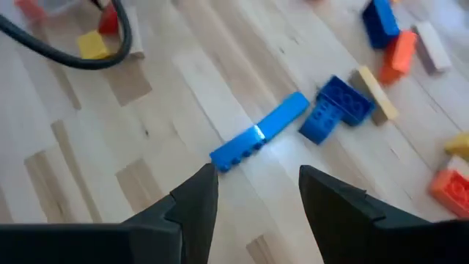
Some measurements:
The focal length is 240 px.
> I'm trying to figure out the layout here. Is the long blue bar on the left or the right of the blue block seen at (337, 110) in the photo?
Left.
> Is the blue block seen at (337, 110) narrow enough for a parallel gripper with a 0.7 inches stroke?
No.
